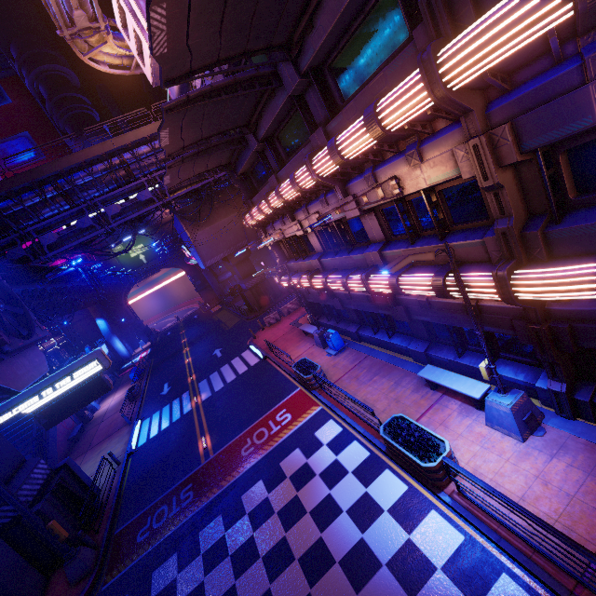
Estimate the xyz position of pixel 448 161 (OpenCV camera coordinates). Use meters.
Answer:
(3.60, -3.26, 7.12)

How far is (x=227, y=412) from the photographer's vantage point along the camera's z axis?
18.0 metres

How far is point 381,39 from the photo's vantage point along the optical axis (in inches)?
298

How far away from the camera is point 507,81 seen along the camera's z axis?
555 cm

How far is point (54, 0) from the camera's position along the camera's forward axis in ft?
53.6

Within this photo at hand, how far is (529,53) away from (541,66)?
1.45 feet

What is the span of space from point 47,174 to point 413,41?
2507 cm

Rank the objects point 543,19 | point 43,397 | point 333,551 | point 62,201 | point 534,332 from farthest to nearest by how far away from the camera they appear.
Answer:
point 62,201
point 43,397
point 333,551
point 534,332
point 543,19

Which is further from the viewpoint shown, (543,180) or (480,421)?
(480,421)

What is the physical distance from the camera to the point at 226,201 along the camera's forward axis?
30953mm

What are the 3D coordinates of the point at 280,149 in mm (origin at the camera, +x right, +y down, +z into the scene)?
(-809, -6974, 13992)

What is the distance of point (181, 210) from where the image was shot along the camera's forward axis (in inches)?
1155

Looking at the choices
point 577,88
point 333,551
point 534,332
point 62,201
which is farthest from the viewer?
point 62,201

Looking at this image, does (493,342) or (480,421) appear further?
(493,342)

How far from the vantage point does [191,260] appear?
161 feet

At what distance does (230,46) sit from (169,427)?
20666 millimetres

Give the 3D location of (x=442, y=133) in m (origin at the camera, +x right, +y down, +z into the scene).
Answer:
(3.35, -3.80, 6.90)

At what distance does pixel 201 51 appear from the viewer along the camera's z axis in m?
7.48

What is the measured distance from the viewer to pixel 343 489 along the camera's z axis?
31.7 feet

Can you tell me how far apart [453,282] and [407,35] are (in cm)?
605

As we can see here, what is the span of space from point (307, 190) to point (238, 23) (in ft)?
18.0

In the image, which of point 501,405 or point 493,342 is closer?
point 501,405

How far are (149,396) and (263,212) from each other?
2189 cm
